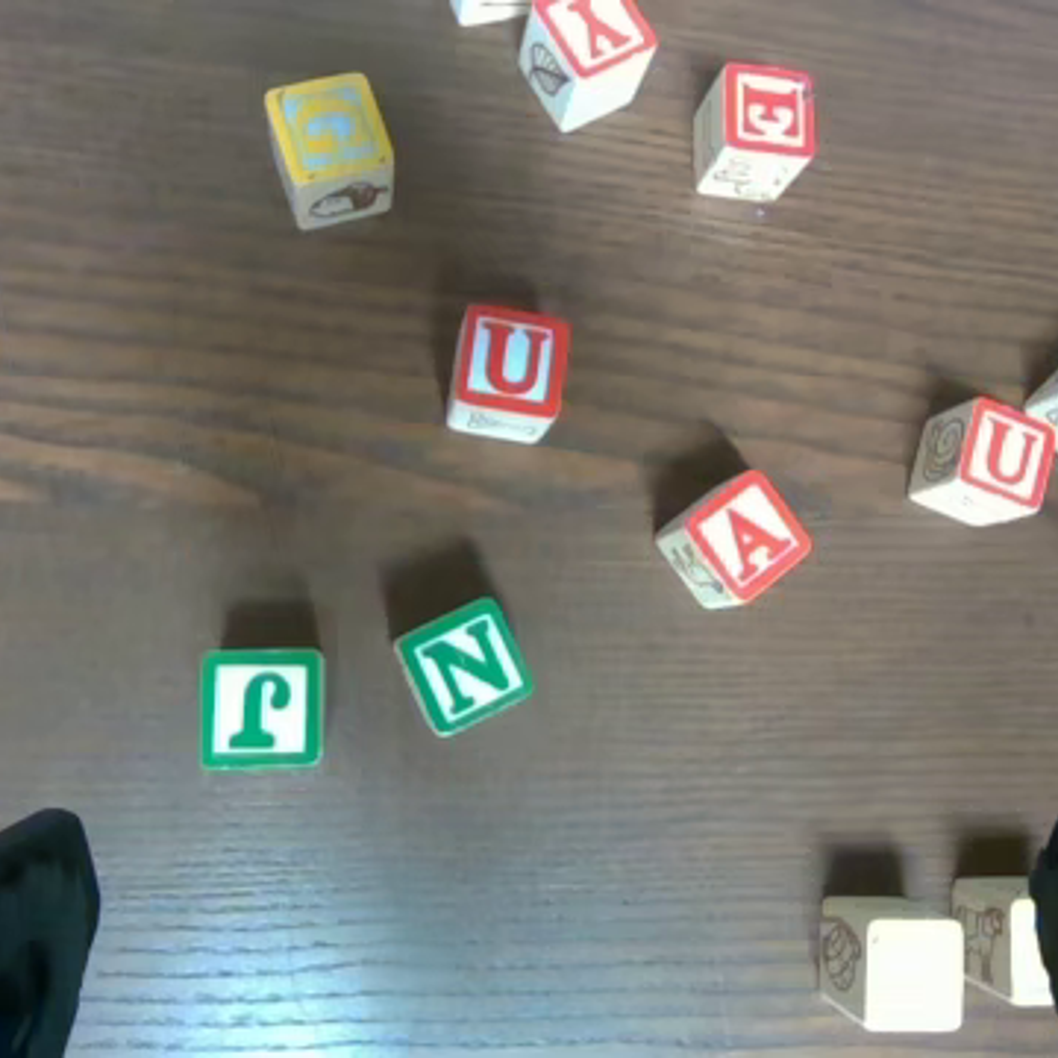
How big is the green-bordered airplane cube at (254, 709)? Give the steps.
Real size ≈ 3.1 cm
Edges: (201, 709), (321, 709)
Apparent size = 321 - 201 = 120 px
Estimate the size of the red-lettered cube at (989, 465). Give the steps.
Real size ≈ 4.1 cm
Edges: (923, 443), (1048, 485)
Apparent size = √((1048 - 923)² + (485 - 443)²) = 132 px
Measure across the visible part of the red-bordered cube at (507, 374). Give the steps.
Real size ≈ 3.0 cm
Edges: (457, 366), (561, 383)
Apparent size = √((561 - 457)² + (383 - 366)²) = 105 px
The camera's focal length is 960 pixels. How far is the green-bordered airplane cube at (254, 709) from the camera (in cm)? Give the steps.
Depth = focal length · real size / apparent size = 960 · 3.1 / 120 = 24.8 cm
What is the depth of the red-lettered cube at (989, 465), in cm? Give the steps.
Depth = focal length · real size / apparent size = 960 · 4.1 / 132 = 29.8 cm
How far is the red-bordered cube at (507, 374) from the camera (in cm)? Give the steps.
Depth = focal length · real size / apparent size = 960 · 3.0 / 105 = 27.4 cm
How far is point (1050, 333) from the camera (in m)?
0.348
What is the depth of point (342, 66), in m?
0.311
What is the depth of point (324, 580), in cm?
28.7
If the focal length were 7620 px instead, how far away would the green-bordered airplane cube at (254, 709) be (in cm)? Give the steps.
Depth = focal length · real size / apparent size = 7620 · 3.1 / 120 = 196.8 cm
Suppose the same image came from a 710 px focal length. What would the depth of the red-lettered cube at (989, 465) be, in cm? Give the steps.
Depth = focal length · real size / apparent size = 710 · 4.1 / 132 = 22.1 cm
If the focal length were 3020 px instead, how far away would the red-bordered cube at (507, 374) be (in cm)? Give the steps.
Depth = focal length · real size / apparent size = 3020 · 3.0 / 105 = 86.3 cm
